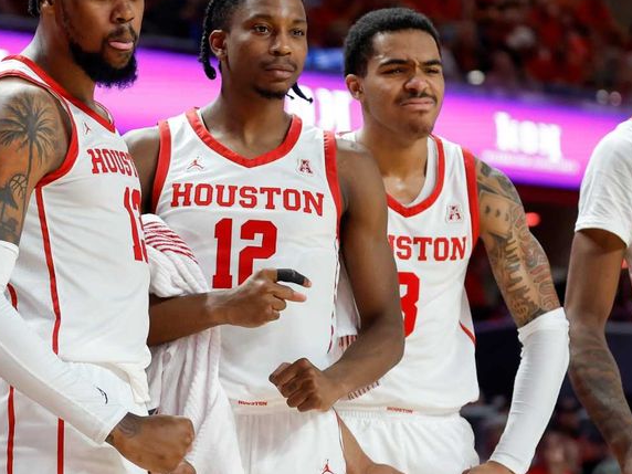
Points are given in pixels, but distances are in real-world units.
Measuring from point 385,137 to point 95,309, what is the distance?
1.36 meters

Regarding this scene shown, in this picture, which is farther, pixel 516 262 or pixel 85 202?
pixel 516 262

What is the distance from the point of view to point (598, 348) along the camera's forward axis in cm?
486

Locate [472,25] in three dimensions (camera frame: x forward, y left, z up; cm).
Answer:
(1678, -149, 201)

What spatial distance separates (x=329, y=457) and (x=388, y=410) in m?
0.44

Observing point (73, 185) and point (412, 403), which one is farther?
point (412, 403)

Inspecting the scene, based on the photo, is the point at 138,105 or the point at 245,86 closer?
the point at 245,86

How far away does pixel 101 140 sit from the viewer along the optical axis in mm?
3904

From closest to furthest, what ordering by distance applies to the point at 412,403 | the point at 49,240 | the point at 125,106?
the point at 49,240, the point at 412,403, the point at 125,106

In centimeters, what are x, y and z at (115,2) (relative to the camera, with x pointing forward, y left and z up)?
(399, 46, 53)

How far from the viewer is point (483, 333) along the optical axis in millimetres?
13716

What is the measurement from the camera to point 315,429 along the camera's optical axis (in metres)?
4.28

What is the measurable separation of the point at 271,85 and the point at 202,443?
97 cm

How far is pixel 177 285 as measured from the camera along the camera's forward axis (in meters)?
4.07

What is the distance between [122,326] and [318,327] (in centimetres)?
66

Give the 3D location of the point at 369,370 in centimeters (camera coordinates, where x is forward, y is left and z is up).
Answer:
(431, -13, -33)

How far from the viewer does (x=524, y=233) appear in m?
4.89

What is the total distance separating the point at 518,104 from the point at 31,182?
1170 centimetres

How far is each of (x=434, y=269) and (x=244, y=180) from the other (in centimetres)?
69

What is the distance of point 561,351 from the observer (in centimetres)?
475

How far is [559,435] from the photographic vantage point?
11.9 meters

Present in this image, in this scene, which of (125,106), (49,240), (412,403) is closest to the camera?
(49,240)

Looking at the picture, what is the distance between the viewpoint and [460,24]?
650 inches
